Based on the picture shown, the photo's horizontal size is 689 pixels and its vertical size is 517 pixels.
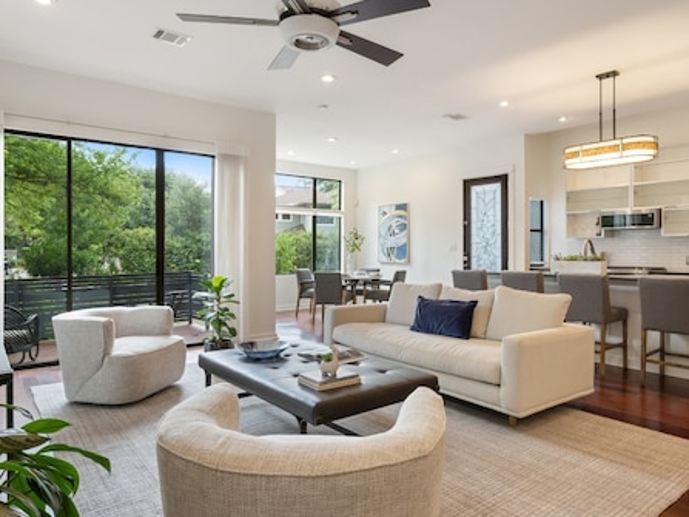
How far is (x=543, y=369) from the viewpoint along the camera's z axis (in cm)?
322

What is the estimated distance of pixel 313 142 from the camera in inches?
314

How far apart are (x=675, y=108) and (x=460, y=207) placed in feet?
11.0

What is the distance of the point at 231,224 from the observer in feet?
19.8

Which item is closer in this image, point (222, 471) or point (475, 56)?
point (222, 471)

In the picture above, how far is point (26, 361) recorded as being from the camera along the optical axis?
5.12 metres

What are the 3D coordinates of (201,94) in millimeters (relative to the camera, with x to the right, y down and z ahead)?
(-1645, -1897, 5640)

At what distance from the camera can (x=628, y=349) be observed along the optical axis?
183 inches

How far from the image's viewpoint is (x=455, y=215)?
8281 mm

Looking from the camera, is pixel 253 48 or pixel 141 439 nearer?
pixel 141 439

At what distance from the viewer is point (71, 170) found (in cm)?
526

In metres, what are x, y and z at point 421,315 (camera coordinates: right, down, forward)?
(0.68, 0.49, 4.22)

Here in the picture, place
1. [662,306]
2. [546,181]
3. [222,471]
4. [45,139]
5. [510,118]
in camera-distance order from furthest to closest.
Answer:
[546,181] > [510,118] > [45,139] > [662,306] > [222,471]

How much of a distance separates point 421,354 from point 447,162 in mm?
5397

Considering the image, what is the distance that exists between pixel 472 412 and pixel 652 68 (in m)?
3.74

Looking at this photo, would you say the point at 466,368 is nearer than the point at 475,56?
Yes

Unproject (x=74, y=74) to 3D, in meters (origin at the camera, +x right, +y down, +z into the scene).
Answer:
(-2.73, -1.87, 5.03)

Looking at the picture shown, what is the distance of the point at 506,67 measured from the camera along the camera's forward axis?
455 centimetres

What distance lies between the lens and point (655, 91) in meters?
5.16

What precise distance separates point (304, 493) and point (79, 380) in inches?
131

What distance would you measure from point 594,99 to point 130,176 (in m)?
5.44

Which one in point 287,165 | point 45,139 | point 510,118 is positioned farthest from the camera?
point 287,165

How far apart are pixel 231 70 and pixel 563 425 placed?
426cm
